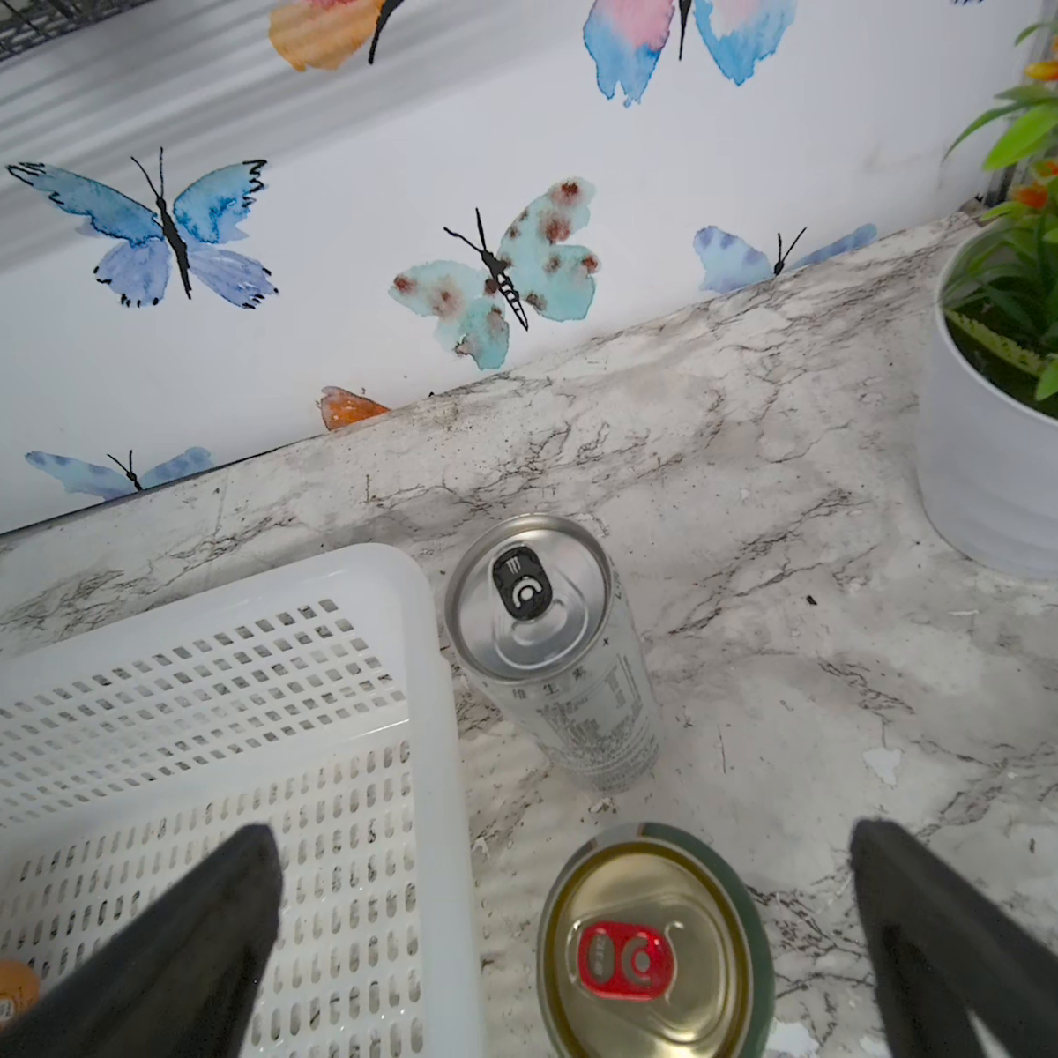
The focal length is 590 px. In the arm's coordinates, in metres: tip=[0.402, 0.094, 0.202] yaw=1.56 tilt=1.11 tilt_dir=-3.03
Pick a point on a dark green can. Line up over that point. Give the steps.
Dark green can: pixel (645, 951)
Spot straight below the gripper: (627, 916)
Offset right in the image: about 0.005 m
Offset up in the image: about -0.007 m
Image right, in the arm's axes = (cos(yaw), sin(yaw)) = (cos(1.56), sin(1.56)) = (0.011, 1.000)
Image up, in the arm's axes = (-sin(yaw), cos(yaw)) = (-1.000, 0.011)
Move = offset right * image right + offset up * image up = 0.005 * (0.011, 1.000) + (-0.007) * (-1.000, 0.011) = (0.007, 0.005) m
Goal = tip + move = (0.402, 0.094) + (0.007, 0.005) = (0.409, 0.099) m
Distance to move = sqrt(0.007^2 + 0.005^2) = 0.009 m
Already lined up (within 0.02 m)? 0.009 < 0.02, so yes
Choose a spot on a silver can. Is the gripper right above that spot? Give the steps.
Silver can: pixel (545, 630)
Spot straight below the gripper: (627, 916)
Offset right in the image: about -0.015 m
Offset up in the image: about 0.065 m
Image right, in the arm's axes = (cos(yaw), sin(yaw)) = (cos(1.56), sin(1.56)) = (0.011, 1.000)
Image up, in the arm's axes = (-sin(yaw), cos(yaw)) = (-1.000, 0.011)
Move = offset right * image right + offset up * image up = -0.015 * (0.011, 1.000) + 0.065 * (-1.000, 0.011) = (-0.065, -0.014) m
Goal = tip + move = (0.402, 0.094) + (-0.065, -0.014) = (0.337, 0.080) m
Distance to move = sqrt((-0.065)^2 + (-0.014)^2) = 0.066 m
Lined up (within 0.02 m)? 0.066 >= 0.02, so no
